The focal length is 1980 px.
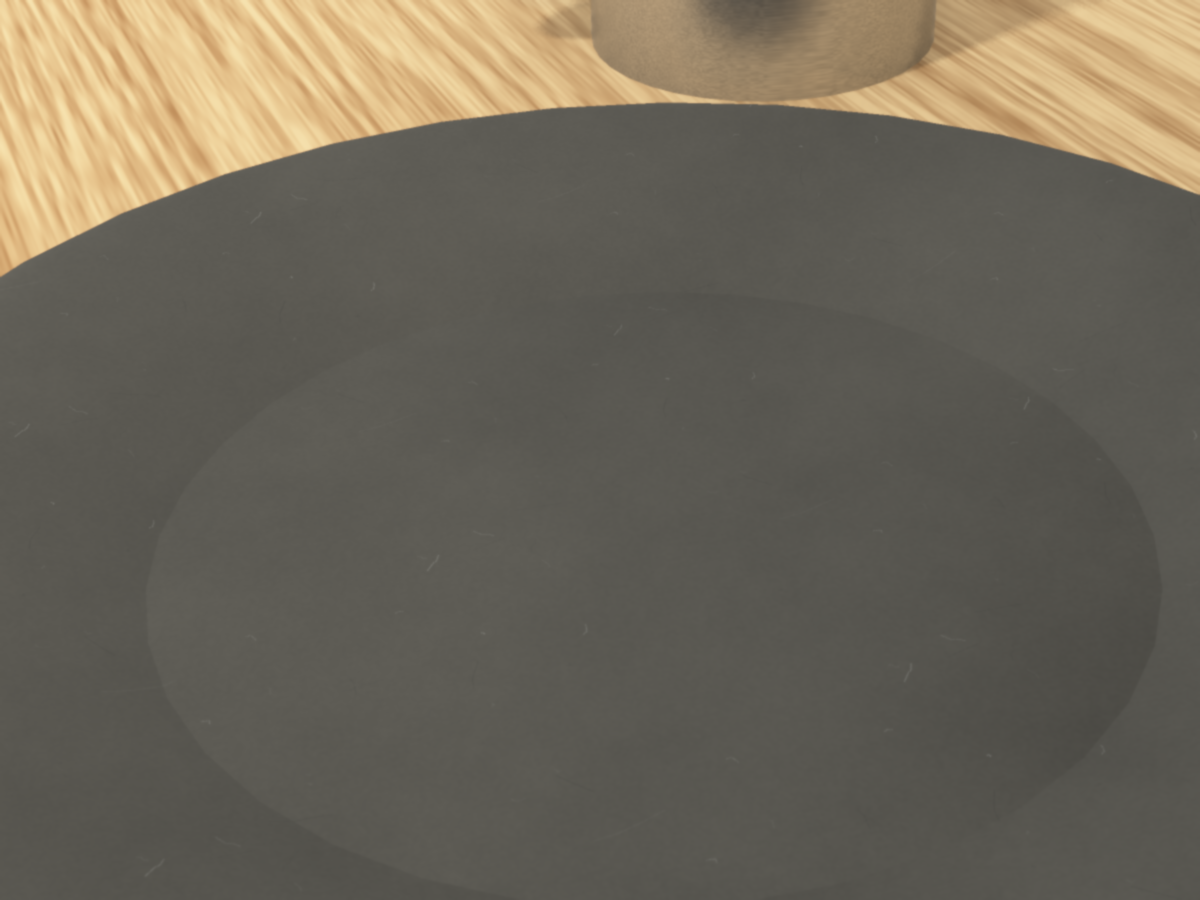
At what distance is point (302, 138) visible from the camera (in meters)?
0.415

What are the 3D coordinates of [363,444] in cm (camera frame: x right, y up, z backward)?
(-3.7, 0.1, -31.0)

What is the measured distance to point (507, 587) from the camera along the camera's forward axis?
10.94 inches

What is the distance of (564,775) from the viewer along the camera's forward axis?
0.806 ft

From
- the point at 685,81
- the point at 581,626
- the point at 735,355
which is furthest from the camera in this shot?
the point at 685,81

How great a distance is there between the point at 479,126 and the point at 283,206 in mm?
44

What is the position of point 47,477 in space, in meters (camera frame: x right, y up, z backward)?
(-0.082, -0.004, -0.295)

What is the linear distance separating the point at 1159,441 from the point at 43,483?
0.167 metres

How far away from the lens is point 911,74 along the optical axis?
1.415 ft

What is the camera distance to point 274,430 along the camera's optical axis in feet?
1.030

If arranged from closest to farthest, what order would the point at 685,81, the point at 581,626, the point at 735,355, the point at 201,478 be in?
1. the point at 581,626
2. the point at 201,478
3. the point at 735,355
4. the point at 685,81

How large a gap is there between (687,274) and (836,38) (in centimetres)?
9.4

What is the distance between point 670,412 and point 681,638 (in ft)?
0.186

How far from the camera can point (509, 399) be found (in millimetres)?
319

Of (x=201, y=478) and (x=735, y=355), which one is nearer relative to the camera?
(x=201, y=478)

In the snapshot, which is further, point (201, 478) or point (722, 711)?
point (201, 478)

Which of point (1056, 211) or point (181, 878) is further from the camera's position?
point (1056, 211)

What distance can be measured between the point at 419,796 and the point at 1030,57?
0.854 ft

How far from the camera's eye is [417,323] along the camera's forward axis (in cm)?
33.9

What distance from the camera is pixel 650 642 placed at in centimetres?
26.7

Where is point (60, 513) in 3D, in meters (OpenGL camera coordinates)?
(-0.079, -0.009, -0.289)

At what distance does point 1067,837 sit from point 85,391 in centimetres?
16.8

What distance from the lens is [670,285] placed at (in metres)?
0.347
